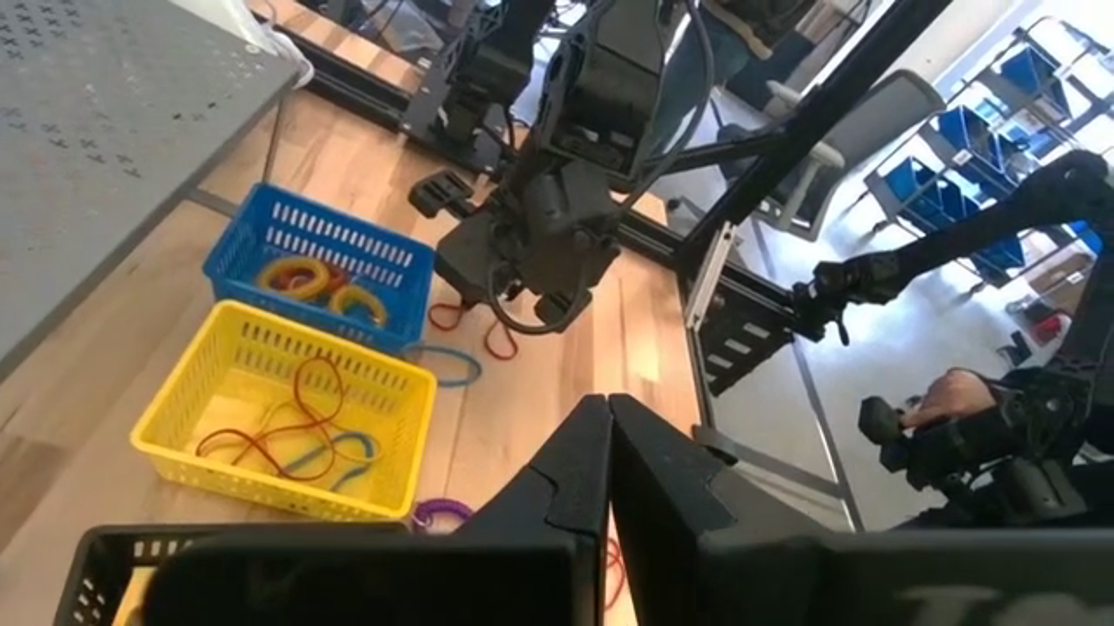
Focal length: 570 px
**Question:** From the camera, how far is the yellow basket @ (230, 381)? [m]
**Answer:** 0.389 m

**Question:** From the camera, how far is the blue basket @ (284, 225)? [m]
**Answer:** 0.469 m

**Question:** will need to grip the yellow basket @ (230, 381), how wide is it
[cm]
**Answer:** 15.2 cm

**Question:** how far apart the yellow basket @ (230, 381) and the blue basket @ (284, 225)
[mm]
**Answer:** 146 mm

